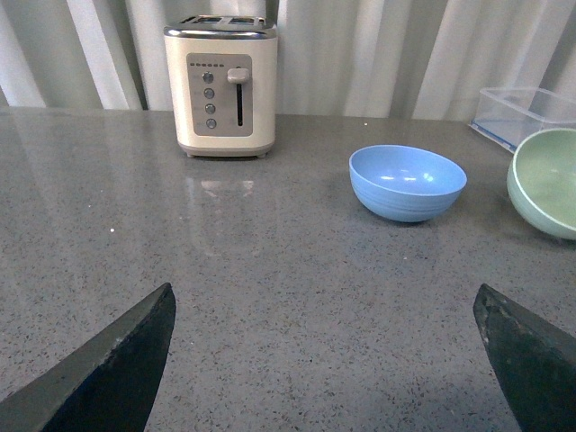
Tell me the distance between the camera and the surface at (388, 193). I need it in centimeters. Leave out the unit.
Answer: 37.6
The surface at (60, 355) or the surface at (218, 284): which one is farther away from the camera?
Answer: surface at (218, 284)
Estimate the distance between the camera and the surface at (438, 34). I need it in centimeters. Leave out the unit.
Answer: 69.5
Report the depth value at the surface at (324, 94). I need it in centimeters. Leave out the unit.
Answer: 76.9
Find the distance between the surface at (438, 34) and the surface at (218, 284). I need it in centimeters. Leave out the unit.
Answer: 66.6
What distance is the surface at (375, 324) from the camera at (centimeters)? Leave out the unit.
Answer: 29.4
